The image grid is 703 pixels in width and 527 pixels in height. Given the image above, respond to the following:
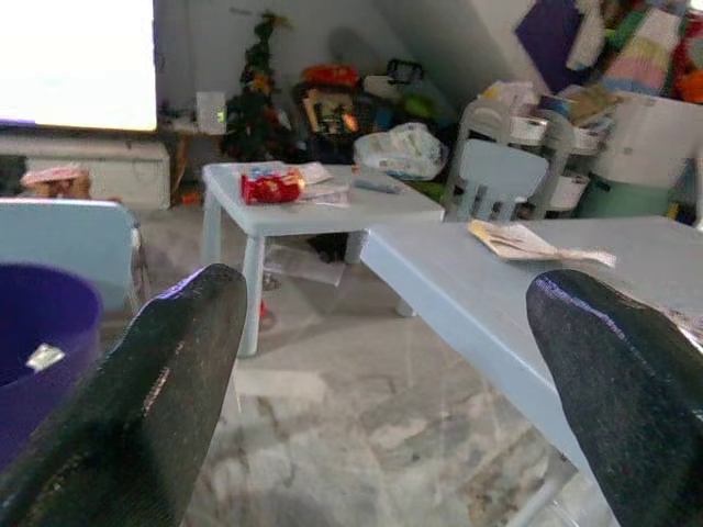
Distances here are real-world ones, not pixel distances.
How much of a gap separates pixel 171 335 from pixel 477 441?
1281 mm

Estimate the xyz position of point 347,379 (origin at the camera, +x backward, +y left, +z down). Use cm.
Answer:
(-132.6, 0.8, 36.5)

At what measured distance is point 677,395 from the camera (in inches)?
2.35

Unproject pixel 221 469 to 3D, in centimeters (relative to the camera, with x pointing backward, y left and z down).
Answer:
(-100.3, 29.0, 48.0)

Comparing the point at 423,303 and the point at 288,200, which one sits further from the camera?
the point at 288,200

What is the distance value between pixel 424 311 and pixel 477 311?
0.059m

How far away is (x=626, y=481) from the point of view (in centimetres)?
7.0

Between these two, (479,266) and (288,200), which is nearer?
(479,266)

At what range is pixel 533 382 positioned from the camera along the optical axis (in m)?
0.341

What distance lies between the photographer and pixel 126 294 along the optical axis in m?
0.771

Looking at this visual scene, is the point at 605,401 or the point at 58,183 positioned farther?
the point at 58,183

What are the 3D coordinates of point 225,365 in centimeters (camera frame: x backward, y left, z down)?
(-9.1, 2.5, 2.2)

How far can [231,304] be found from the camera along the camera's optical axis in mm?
92

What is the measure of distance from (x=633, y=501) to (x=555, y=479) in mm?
822

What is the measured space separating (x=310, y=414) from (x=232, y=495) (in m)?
0.290

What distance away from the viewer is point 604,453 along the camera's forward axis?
75 mm

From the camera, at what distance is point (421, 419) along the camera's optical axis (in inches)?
48.50

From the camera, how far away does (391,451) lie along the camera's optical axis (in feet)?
3.673

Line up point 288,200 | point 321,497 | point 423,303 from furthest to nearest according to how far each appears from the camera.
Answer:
point 288,200
point 321,497
point 423,303

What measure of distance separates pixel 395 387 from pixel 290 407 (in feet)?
1.070

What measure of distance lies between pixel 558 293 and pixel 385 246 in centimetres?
41.3

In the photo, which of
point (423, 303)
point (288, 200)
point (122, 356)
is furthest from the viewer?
point (288, 200)

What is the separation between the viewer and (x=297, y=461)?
3.448ft
